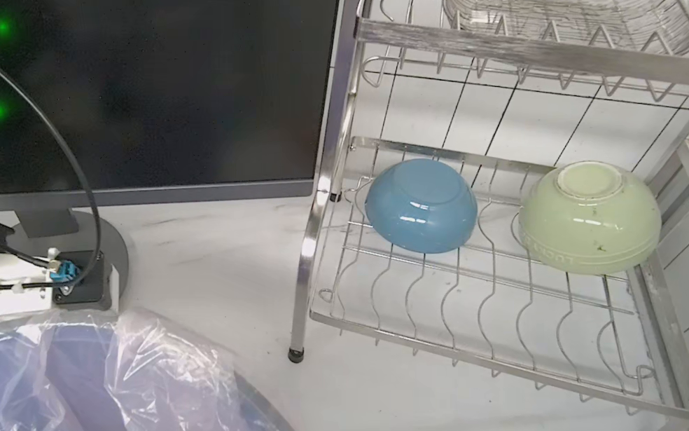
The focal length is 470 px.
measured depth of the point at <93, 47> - 294 mm.
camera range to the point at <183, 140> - 355 mm.
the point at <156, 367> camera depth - 186 mm.
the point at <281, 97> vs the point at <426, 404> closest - The point at <281, 97>.
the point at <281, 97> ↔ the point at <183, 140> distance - 82 mm.
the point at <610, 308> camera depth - 589 mm.
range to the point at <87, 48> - 293 mm.
